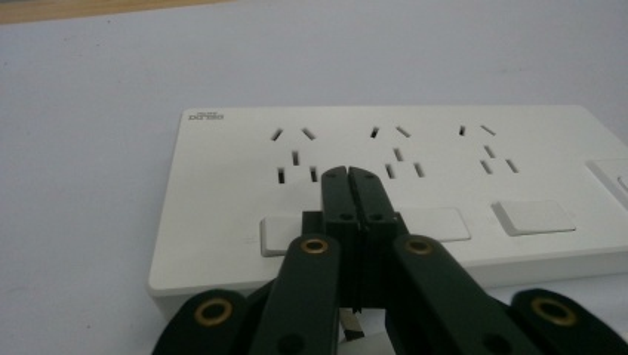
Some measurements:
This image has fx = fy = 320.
Operator: closer to camera: pixel x=157, y=37 or pixel x=80, y=227?
Robot: pixel x=80, y=227
Operator: Quick one: depth of the strip at x=458, y=148, in centimetres? Number only.
Robot: 14.5
Operator: Which is the far one, pixel x=587, y=139 or pixel x=452, y=99?
Robot: pixel x=452, y=99
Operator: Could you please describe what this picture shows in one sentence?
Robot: A black robotic gripper with its jaws together is in front of a white power strip with several sockets and switches, which rests on a pale surface.
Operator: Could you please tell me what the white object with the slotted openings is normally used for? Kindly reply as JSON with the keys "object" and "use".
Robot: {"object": "power strip", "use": "supplying electricity to devices plugged into its sockets"}
Operator: does pixel x=145, y=215 sit further than 33 centimeters away from the lens
Return a boolean.
Robot: False
